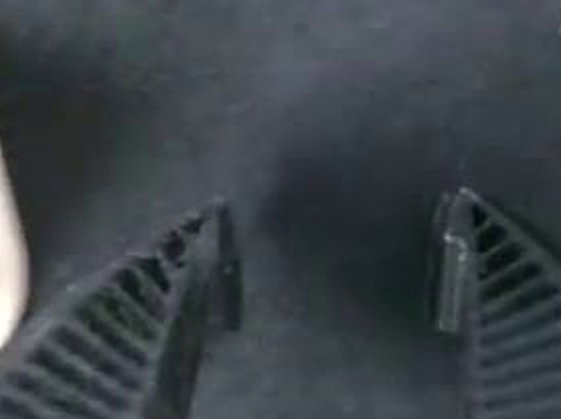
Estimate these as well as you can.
Question: Taking depth into account, what's the distance between pixel <219, 377> and pixel <383, 177>? Give it in inches. Tell me briefly.
Answer: The distance is about 1.5 inches.

Question: Say the depth of pixel <5, 383>. Give it in inches. Tell me briefly.
Answer: Maybe 3.8 inches.

Question: Given pixel <140, 395> and pixel <424, 144>, return the one closer to the camera. Tell me briefly.
Answer: Pixel <140, 395> is closer to the camera.

